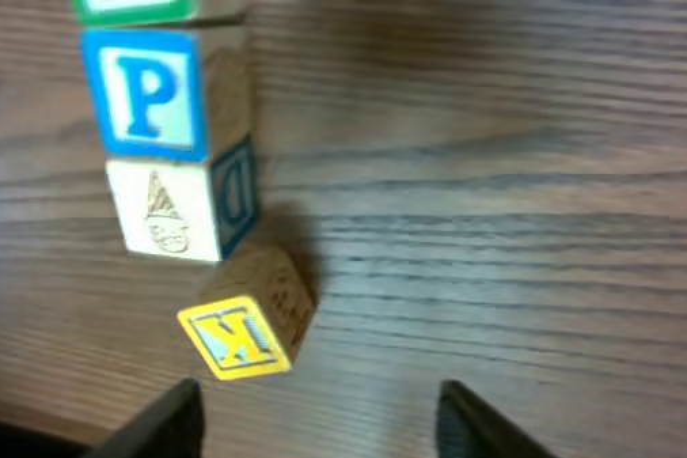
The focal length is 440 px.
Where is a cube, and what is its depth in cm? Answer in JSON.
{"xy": [247, 325], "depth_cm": 13.2}
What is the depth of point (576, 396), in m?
0.153
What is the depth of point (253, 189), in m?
0.141
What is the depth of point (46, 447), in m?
0.255
